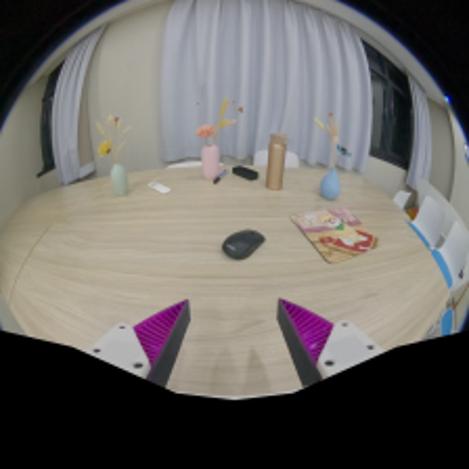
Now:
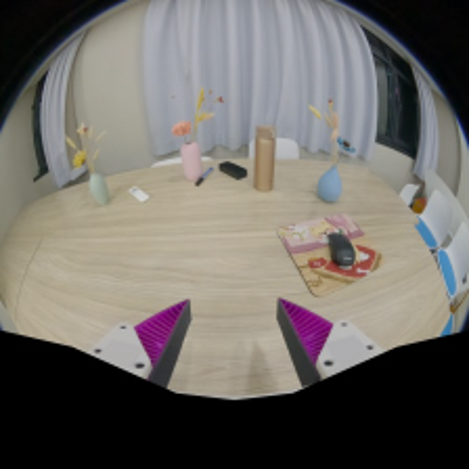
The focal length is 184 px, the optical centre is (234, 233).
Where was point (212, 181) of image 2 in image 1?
[227, 181]
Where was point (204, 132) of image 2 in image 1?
[214, 142]
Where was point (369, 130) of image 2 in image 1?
[363, 144]
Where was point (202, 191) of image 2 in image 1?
[219, 188]
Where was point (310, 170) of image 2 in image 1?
[312, 176]
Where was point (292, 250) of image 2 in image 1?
[304, 229]
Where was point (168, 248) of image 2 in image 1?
[196, 227]
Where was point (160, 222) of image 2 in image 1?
[185, 209]
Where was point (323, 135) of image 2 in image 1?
[321, 148]
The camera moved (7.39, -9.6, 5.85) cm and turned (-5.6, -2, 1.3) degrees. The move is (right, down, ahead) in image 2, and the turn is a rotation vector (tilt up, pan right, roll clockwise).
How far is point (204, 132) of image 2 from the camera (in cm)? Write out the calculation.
Same point in image 1: (214, 142)
Lens distortion: too large to triangulate
Depth by eye ≈ 98.6 cm
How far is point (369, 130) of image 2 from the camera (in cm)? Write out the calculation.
Same point in image 1: (363, 144)
Lens distortion: too large to triangulate
Depth by eye ≈ 94.9 cm
